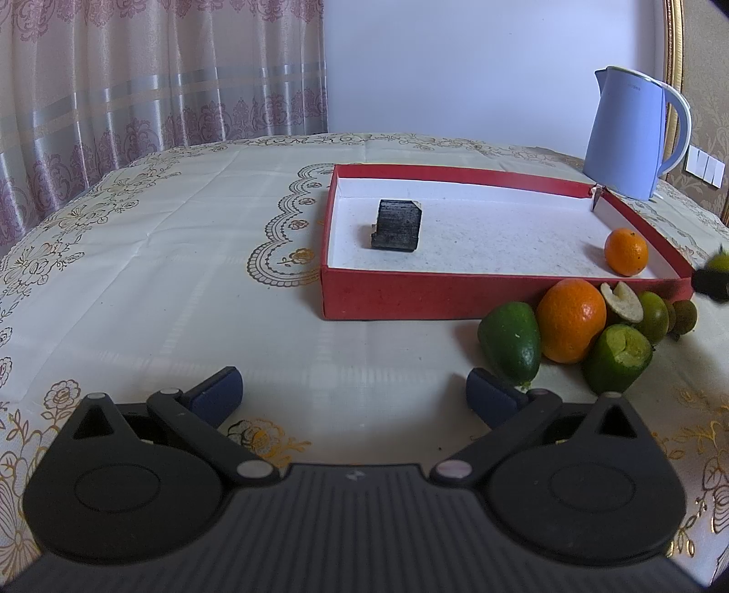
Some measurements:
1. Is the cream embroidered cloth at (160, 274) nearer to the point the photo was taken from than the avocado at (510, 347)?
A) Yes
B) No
B
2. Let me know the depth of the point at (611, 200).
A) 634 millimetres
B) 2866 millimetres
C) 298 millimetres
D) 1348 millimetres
C
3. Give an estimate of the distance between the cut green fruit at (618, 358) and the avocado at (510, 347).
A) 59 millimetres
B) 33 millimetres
A
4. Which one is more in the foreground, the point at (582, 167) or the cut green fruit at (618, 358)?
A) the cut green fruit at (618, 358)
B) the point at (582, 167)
A
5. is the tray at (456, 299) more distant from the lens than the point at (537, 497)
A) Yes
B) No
A
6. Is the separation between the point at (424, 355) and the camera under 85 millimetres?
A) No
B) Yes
A
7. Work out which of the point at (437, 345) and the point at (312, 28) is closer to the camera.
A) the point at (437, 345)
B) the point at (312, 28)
A
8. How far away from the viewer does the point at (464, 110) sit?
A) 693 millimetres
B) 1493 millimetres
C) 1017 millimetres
C
